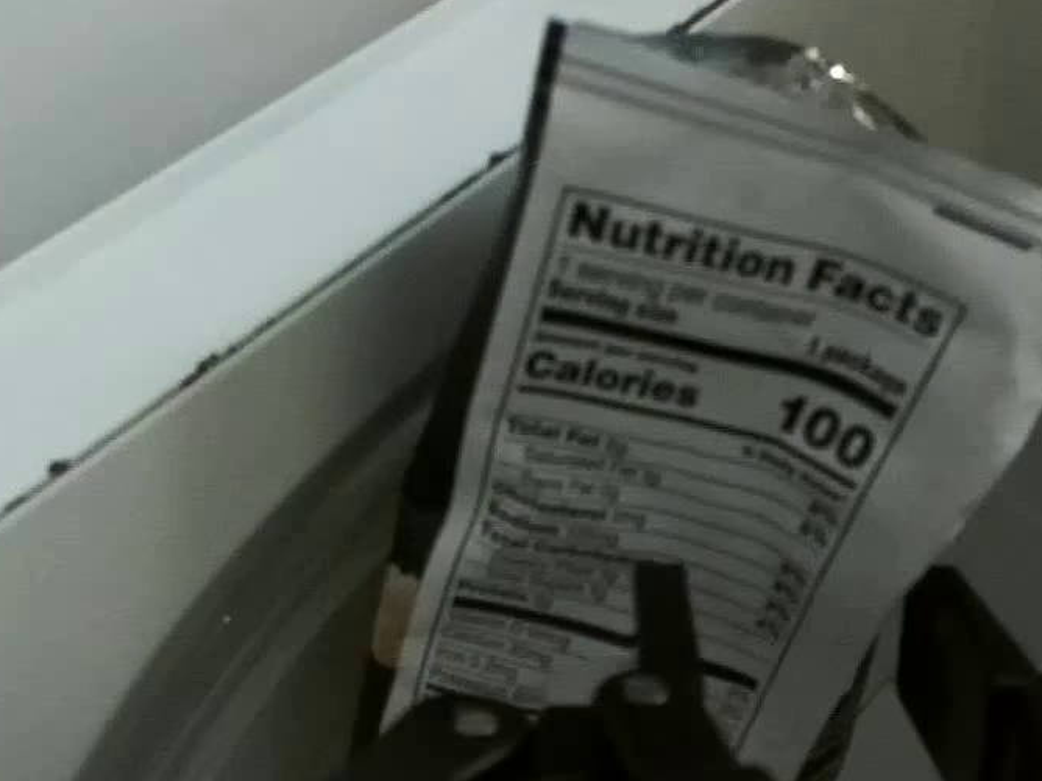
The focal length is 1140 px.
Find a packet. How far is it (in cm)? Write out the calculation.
Position in the image: (783, 303)
Edge pixels: (458, 351), (968, 512)
Size in the image = √((968 − 458)² + (512 − 351)²) = 535 px
Real size ≈ 7.4 cm
Distance = focal length × real size / size in the image = 1140 × 7.4 / 535 = 15.8 cm
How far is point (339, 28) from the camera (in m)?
0.198
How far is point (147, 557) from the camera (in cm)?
15.2
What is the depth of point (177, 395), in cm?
14.3
